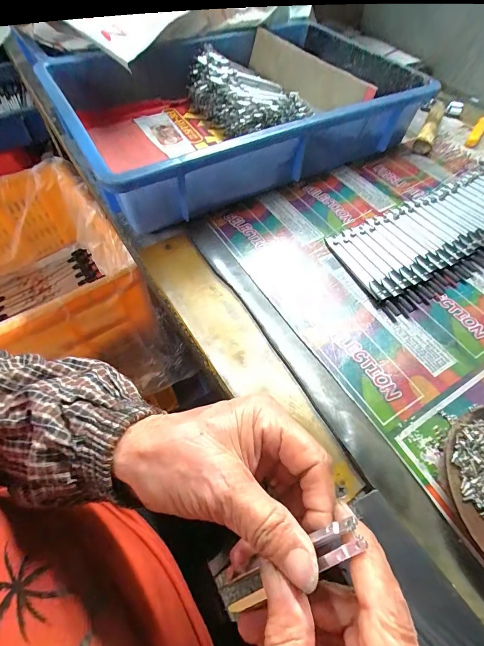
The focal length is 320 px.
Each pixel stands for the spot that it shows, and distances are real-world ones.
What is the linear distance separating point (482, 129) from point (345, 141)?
25.4cm

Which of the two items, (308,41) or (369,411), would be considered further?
(308,41)

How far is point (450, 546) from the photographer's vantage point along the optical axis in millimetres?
202

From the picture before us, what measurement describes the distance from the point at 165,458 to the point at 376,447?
0.504ft

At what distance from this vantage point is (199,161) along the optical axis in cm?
29.7

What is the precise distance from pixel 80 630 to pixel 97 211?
522mm

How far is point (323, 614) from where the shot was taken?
14.1cm

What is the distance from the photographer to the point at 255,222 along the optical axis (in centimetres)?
36.2

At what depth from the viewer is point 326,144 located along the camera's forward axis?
369 millimetres

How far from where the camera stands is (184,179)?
0.992ft

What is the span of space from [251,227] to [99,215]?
319 millimetres

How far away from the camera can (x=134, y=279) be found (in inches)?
19.21

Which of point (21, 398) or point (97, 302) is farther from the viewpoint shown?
point (97, 302)

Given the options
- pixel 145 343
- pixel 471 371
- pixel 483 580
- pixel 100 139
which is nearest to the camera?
pixel 483 580

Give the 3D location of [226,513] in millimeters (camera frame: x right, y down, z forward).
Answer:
(-7, 88, 147)

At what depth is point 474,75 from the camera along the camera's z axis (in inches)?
19.92

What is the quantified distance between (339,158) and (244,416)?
14.66 inches

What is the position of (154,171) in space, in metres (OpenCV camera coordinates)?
(-0.077, -0.132, 0.281)

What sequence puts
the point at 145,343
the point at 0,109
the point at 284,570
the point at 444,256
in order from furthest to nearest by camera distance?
the point at 0,109 > the point at 145,343 > the point at 444,256 > the point at 284,570

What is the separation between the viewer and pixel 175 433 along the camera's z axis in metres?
0.16

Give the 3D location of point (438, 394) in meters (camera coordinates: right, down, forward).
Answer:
(0.158, 0.058, 0.257)

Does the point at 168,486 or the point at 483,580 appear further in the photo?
the point at 483,580

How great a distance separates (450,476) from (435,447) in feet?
0.08
